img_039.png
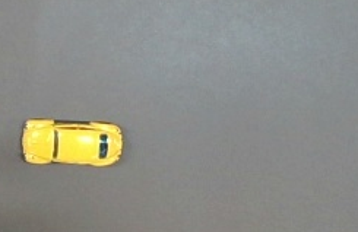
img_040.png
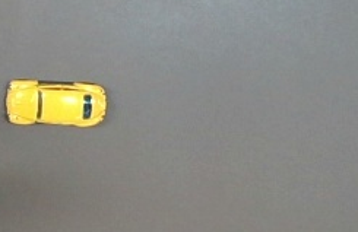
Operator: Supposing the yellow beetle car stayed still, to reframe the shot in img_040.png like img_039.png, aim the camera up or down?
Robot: Up.
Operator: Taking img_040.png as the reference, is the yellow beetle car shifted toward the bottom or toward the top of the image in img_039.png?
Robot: Toward the bottom.
